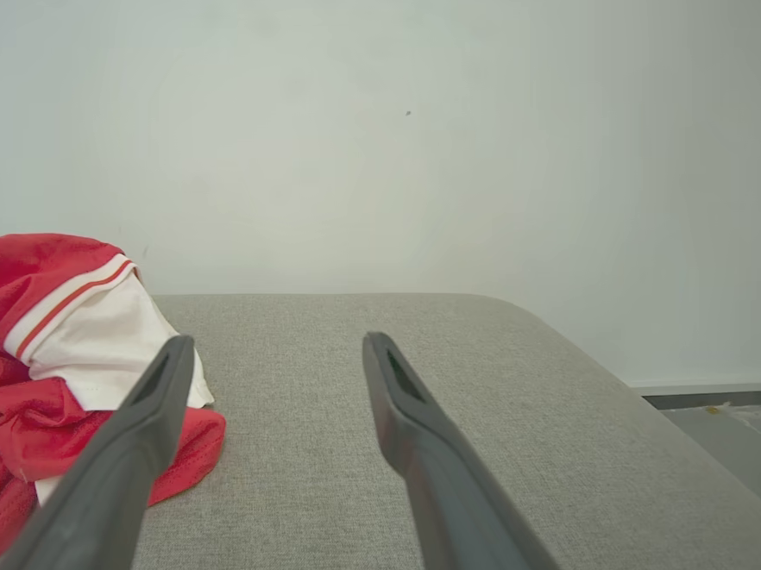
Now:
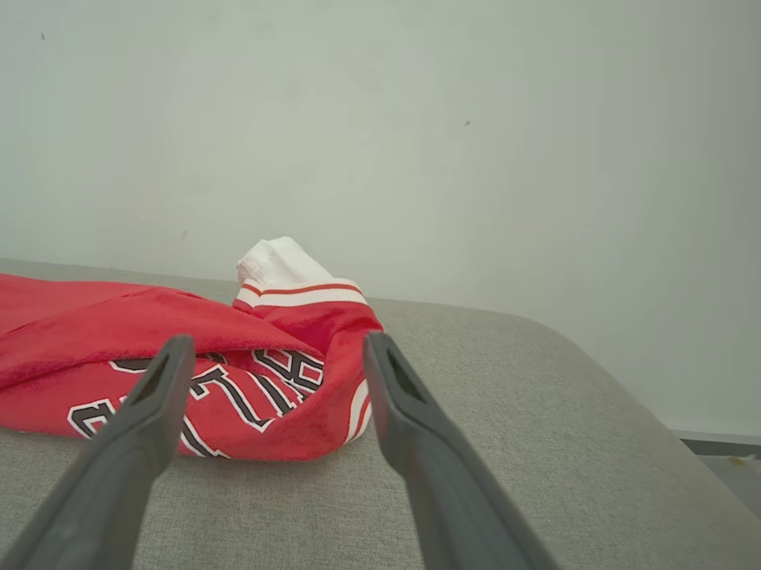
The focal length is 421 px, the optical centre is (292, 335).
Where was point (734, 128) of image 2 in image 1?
[663, 90]
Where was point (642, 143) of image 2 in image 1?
[576, 114]
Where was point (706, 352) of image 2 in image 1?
[666, 308]
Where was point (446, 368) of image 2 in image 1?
[404, 354]
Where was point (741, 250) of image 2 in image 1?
[686, 206]
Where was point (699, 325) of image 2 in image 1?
[655, 283]
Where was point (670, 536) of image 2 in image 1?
[629, 490]
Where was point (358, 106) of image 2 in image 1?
[297, 108]
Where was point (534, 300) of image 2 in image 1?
[494, 278]
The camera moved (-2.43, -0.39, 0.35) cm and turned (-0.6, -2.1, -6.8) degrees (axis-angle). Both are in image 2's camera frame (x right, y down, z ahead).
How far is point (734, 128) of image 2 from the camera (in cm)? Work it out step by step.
Match in image 1: (663, 90)
Lens distortion: too large to triangulate
Depth by eye ≈ 57.8 cm
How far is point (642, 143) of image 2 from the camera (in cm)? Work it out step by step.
Match in image 1: (576, 114)
Lens distortion: too large to triangulate
Depth by eye ≈ 59.1 cm
